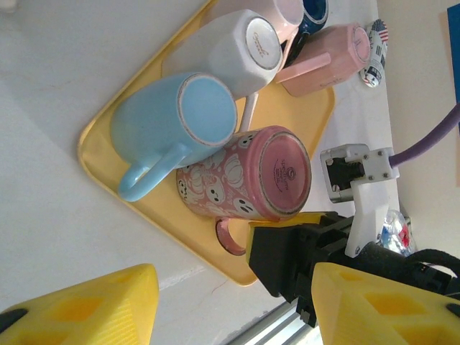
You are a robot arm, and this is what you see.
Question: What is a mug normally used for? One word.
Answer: Drinking

Question: What's the forward offset of the pink mug at <244, 180> from the fingertips along the tool axis? In centimetres, please. Roughly is fine. Format: JSON
Answer: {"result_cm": 12}

Question: I'm trying to aim at the white mug at <237, 43> — tell me the sideways and up/down shift. In centimetres, please. Roughly is fine. Format: JSON Count left and up as positive.
Answer: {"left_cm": 0, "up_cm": 7}

Question: Side offset from my fingertips to the light blue mug at <172, 122>? In centimetres, please. Roughly is fine. Format: JSON Use signs: + is left.
Answer: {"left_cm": 4}

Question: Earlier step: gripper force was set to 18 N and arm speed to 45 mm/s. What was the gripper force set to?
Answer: The gripper force was set to 18 N.

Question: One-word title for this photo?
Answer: Mugs

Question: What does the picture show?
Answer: Several colorful mugs lie on a yellow tray on a pale surface, with robot grippers close by.

